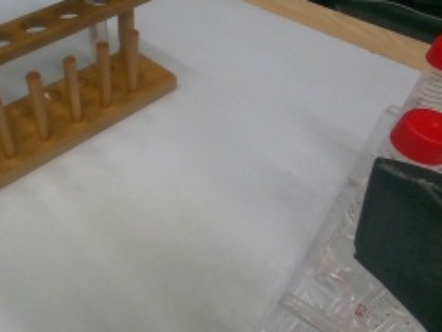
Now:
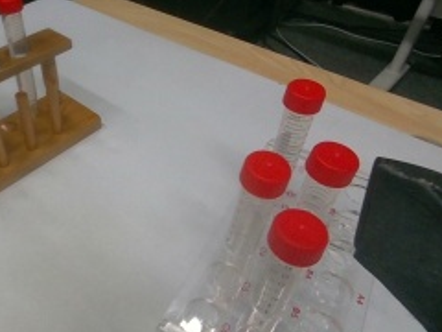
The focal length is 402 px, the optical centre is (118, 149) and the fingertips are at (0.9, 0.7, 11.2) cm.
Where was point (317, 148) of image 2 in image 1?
out of view
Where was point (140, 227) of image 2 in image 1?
[224, 197]
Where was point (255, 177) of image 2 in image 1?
[418, 139]
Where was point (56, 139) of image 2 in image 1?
[130, 97]
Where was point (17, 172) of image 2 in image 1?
[90, 129]
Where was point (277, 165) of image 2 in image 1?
out of view
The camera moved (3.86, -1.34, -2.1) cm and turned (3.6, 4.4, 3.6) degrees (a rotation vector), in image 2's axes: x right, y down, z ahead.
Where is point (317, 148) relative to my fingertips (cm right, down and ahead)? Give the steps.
Match in image 1: out of view, so can't triangulate
Depth ≈ 18.5 cm
Right of the camera = (x − centre x) × depth ÷ focal length = (317 − 118) × 18.5 ÷ 402 = 9.2 cm
Down from the camera = (y − centre y) × depth ÷ focal length = (148 − 149) × 18.5 ÷ 402 = 0.0 cm
From the fingertips = (right, down, depth) − fingertips = (9.2, 0.0, 18.5) − (0.9, 0.7, 11.2) = (8.3, -0.7, 7.3) cm
Between the fingers? no
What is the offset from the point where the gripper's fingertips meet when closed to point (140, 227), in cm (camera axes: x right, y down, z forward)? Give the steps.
Match in image 1: (224, 197)
Lens distortion: small
Without the rotation = (224, 197) rotated by (-3.6, -4.4, -3.6) degrees = (196, 216)
Parallax in x = 196 − 140 = 56 px
Pixels from centre = 196 − 118 = 78 px
Depth = (focal length × move right − pixels from centre × move ahead) ÷ parallax = (402 × 3.86 − 78 × (-2.1)) ÷ 56 = (1551.72 − (-163.8)) ÷ 56 = 1715.52 ÷ 56 = 30.6 cm
Right of the camera = (x − centre x) × depth ÷ focal length = (140 − 118) × 30.6 ÷ 402 = 1.7 cm
Down from the camera = (y − centre y) × depth ÷ focal length = (227 − 149) × 30.6 ÷ 402 = 5.9 cm
From the fingertips = (right, down, depth) − fingertips = (1.7, 5.9, 30.6) − (0.9, 0.7, 11.2) = (0.8, 5.2, 19.4) cm
Between the fingers? no
